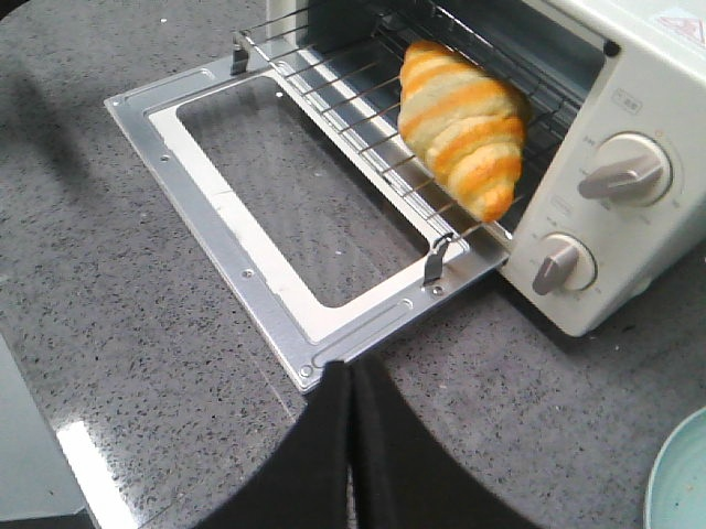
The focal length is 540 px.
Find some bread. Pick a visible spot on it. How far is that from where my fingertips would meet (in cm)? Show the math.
Where the fingertips would meet: pixel (360, 399), depth: about 11.7 cm
Bread: pixel (461, 121), depth: about 32.2 cm
Ahead = object depth - fingertip depth = 32.2 - 11.7 = 20.5 cm
Right of the fingertips: about 6.1 cm
Down from the fingertips: about -11.0 cm
Straight-line distance = sqrt(ahead^2 + right^2 + down^2) = sqrt(20.5^2 + 6.1^2 + (-11.0)^2) = 24.1 cm
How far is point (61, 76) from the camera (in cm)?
48.6
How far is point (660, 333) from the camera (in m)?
0.389
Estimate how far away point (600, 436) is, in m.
0.338
